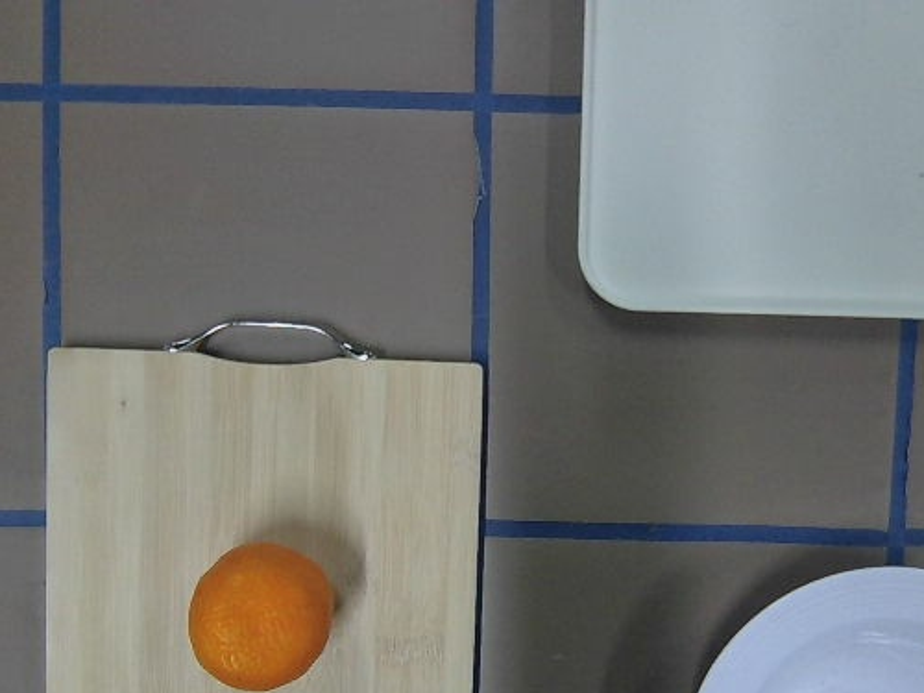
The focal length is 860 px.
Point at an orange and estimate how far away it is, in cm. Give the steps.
Location: (261, 605)
Endpoints: (261, 544), (261, 690)
Size in the image = 690 - 544 = 146 px
True size ≈ 7.2 cm
Distance from the camera = focal length * true size / size in the image = 860 * 7.2 / 146 = 42.4 cm
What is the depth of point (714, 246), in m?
0.477
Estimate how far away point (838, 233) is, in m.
0.477
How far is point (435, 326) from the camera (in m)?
0.485
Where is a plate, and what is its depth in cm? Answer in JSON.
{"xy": [910, 656], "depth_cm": 48.4}
